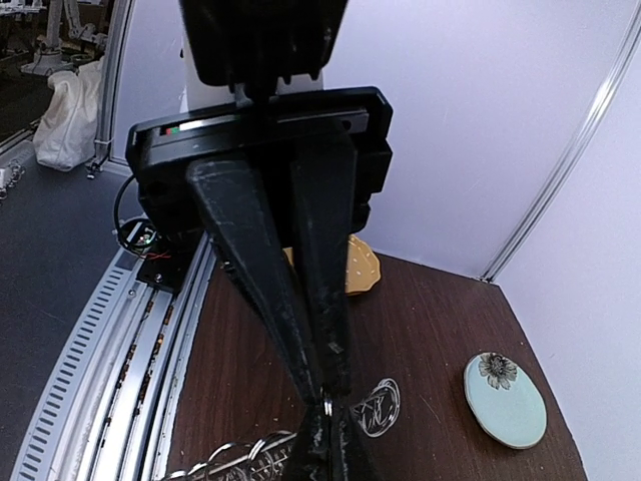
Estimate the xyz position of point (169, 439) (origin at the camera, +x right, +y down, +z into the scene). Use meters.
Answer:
(-0.166, 0.216, 0.294)

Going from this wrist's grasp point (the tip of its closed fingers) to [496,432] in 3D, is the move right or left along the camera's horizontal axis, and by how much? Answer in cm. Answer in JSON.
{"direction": "right", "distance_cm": 26.7}

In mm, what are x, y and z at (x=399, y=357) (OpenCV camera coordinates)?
(119, 191, 513)

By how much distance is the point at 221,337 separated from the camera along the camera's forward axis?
43.0 centimetres

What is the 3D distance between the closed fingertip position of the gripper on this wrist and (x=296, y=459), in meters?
0.030

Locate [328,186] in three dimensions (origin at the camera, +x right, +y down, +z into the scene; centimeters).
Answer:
(0.1, -1.5, 10.2)

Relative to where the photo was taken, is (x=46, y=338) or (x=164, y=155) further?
(x=46, y=338)

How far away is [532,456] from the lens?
415 millimetres

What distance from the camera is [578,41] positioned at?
51.3 cm

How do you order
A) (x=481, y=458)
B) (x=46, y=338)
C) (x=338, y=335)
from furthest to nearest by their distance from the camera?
1. (x=481, y=458)
2. (x=46, y=338)
3. (x=338, y=335)

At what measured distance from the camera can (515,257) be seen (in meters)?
0.809

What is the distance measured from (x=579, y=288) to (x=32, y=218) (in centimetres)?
106.1

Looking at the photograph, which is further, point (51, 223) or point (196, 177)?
point (51, 223)

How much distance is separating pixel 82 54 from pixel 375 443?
1.340 metres

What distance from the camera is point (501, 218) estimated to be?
78.6 cm

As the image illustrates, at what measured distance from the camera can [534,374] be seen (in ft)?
1.926

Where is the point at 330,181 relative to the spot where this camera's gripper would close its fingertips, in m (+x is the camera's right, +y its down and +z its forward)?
(0.000, -0.072, 0.011)

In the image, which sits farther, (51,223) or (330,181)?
(51,223)

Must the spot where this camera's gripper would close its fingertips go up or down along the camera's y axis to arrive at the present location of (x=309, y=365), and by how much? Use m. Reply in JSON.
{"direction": "up", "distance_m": 0.020}

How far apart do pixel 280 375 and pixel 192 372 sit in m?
0.114

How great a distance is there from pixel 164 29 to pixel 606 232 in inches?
38.00

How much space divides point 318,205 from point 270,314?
0.034 meters

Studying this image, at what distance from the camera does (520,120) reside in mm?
634

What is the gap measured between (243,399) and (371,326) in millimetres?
254

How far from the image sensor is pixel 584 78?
563mm

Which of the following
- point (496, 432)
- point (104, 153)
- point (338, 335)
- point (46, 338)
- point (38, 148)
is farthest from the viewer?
point (104, 153)

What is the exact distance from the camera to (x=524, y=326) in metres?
0.710
